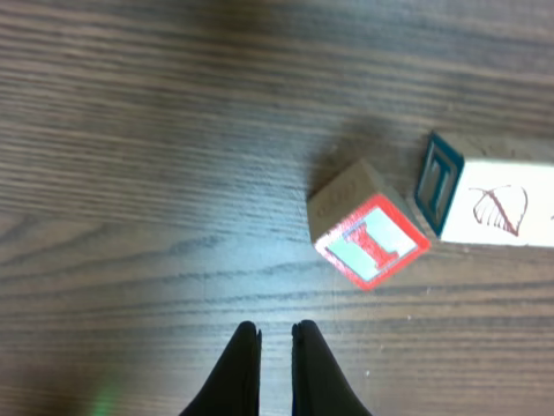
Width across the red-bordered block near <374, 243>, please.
2.9 centimeters

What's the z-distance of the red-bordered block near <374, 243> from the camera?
12.6 centimeters

